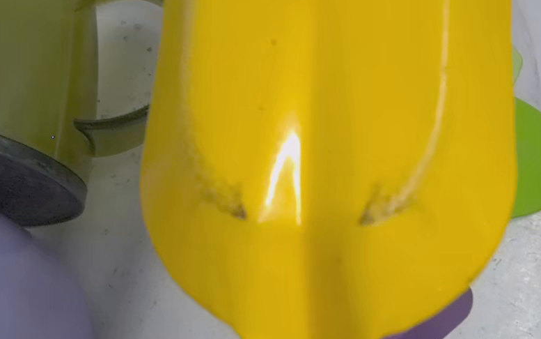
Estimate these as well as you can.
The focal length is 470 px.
Tell me how far it is between the surface at <294, 185> and the surface at <12, 48>.
[A] 18.7 centimetres [B] 36.1 centimetres
Answer:
[A]
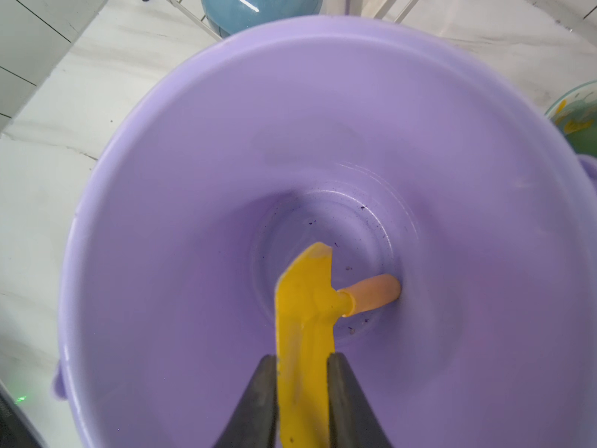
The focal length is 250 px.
Tell me how far it is between the surface at <25, 411> and the surface at <585, 414>.
[A] 48.3 centimetres [B] 98.8 centimetres
Answer:
[A]
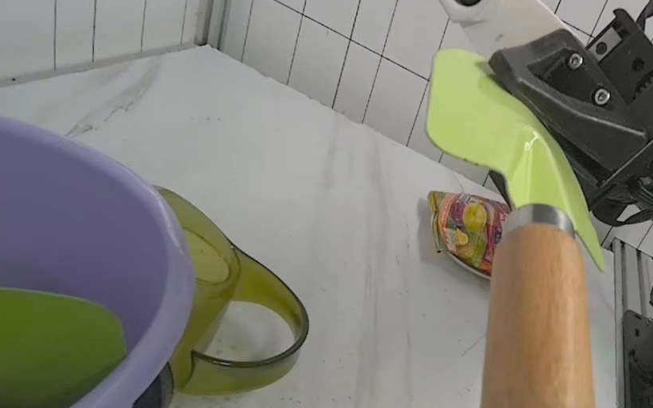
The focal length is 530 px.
Tell me how far it is between the surface at <531, 309> and the surface at <305, 59>.
[A] 80.0 centimetres [B] 45.3 centimetres
Answer:
[A]
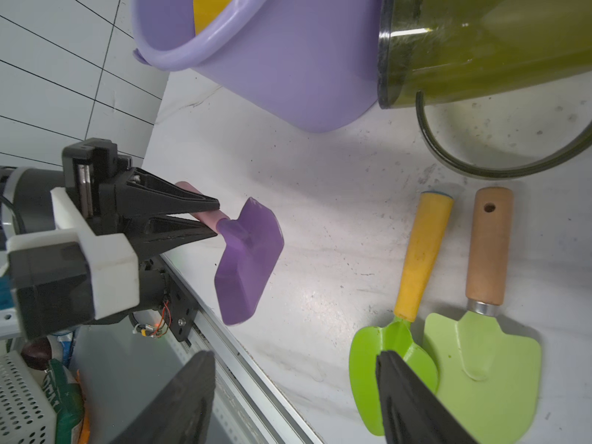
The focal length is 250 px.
Tell me how far it is between the surface at <455, 299> and the surface at <448, 69>.
[A] 16.5 centimetres [B] 35.0 centimetres
Answer:
[A]
